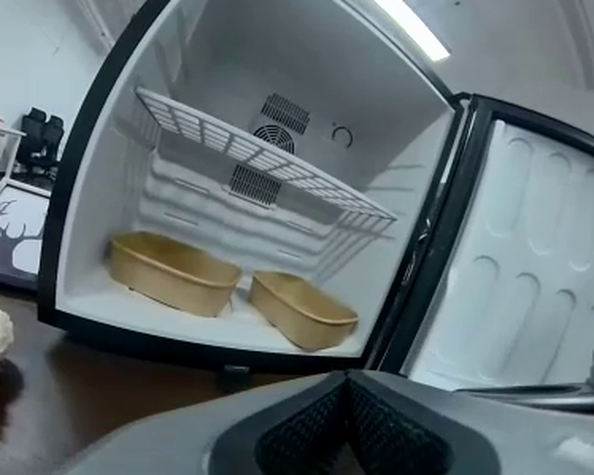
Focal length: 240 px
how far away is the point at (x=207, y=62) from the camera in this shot Approximately 36.7 centimetres.
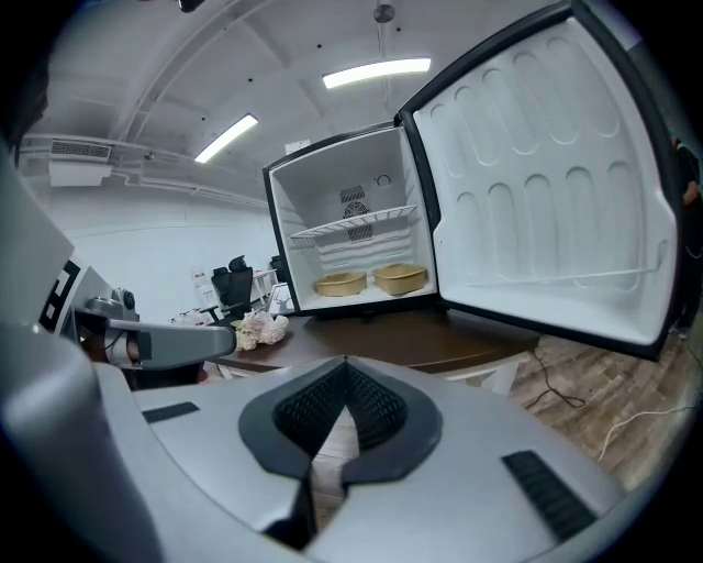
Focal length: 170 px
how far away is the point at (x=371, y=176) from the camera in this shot Approximately 54.0 centimetres.
